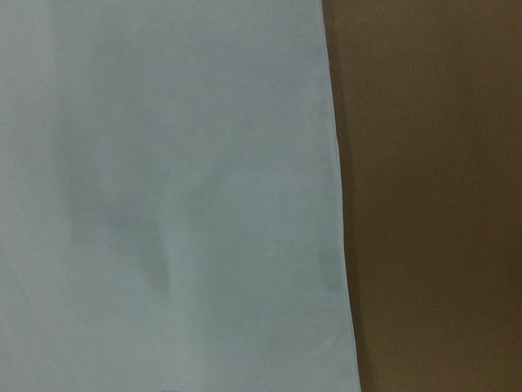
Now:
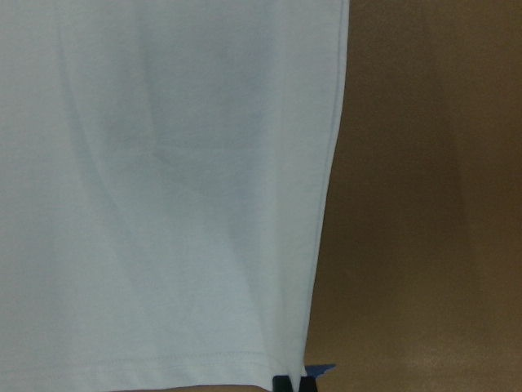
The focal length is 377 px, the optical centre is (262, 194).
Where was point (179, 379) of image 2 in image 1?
out of view
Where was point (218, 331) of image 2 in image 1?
out of view
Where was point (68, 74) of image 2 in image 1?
out of view
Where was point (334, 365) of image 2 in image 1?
out of view
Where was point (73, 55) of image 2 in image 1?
out of view
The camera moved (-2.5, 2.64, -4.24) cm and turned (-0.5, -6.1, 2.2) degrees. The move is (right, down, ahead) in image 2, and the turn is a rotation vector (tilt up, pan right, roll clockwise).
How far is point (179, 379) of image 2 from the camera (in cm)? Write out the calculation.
Same point in image 1: out of view, so can't triangulate
Depth by eye ≈ 23.0 cm
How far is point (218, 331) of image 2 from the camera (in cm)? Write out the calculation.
Same point in image 1: out of view, so can't triangulate
Depth by eye ≈ 22.8 cm
